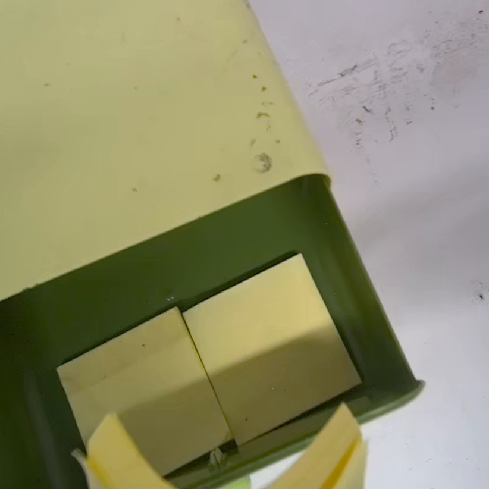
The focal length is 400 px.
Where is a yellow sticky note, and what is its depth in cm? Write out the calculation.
Location: (265, 337)
Opposite edges: (209, 377), (332, 319)
Size in pixels = √((332 − 209)² + (377 − 319)²) = 136 px
Actual size ≈ 7.5 cm
Distance from the camera = focal length × actual size / size in pixels = 400 × 7.5 / 136 = 22.1 cm
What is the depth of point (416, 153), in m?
0.425
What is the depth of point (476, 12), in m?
0.468
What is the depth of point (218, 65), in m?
0.192
